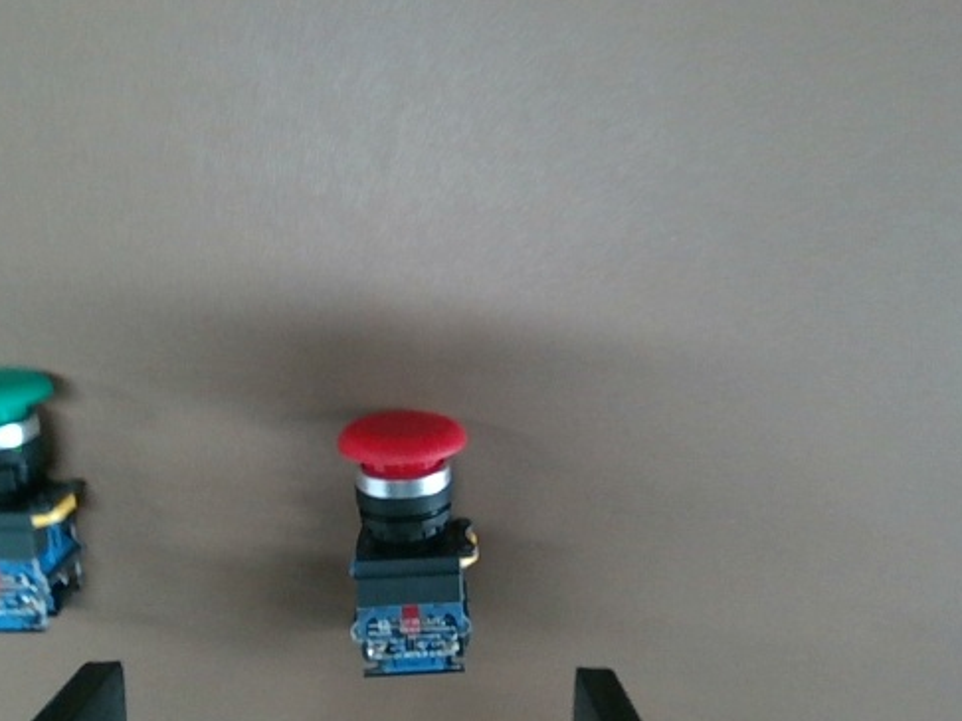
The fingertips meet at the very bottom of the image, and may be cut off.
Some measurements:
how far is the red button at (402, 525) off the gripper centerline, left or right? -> Right by 0.4in.
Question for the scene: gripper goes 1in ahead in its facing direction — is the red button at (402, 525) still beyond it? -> Yes.
